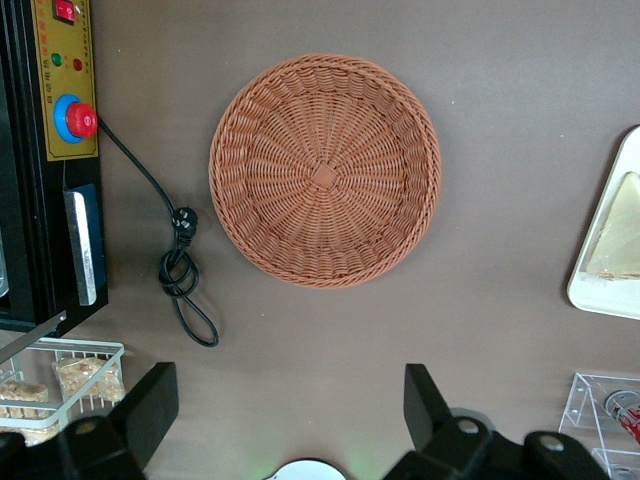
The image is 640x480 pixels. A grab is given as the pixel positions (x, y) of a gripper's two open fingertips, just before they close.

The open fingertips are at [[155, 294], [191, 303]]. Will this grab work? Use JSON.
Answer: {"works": false, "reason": "slips"}

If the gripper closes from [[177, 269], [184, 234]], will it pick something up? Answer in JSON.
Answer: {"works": false, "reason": "too_narrow"}

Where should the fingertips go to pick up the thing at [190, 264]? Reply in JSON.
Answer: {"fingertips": [[162, 248], [199, 256]]}

